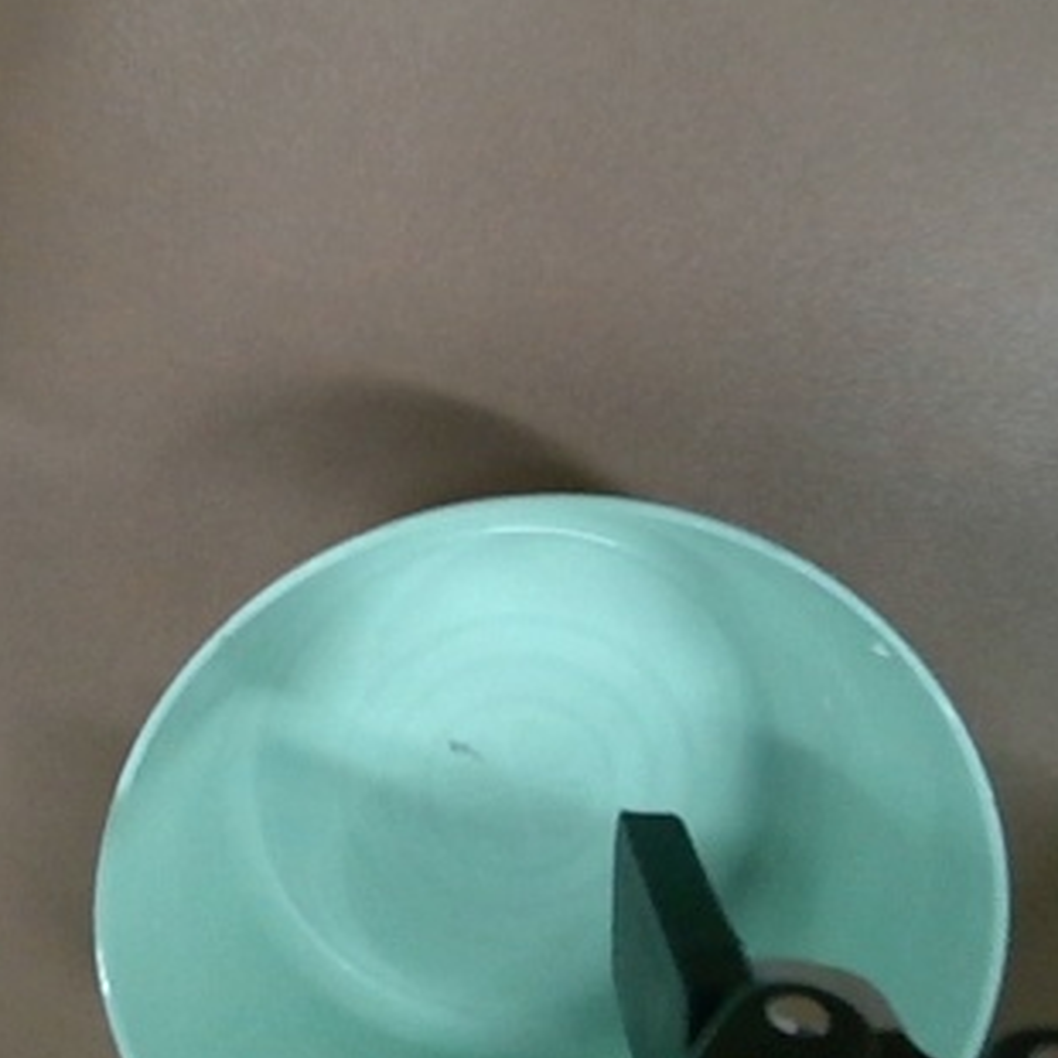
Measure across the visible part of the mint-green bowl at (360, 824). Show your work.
Physical size ≈ 11.5 cm
Opposite edges: (107, 994), (948, 700)
Size in the image = sqrt((948 - 107)^2 + (994 - 700)^2) = 891 px
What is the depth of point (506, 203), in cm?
20.0
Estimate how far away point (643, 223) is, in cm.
20.0
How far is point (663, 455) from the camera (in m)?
0.206
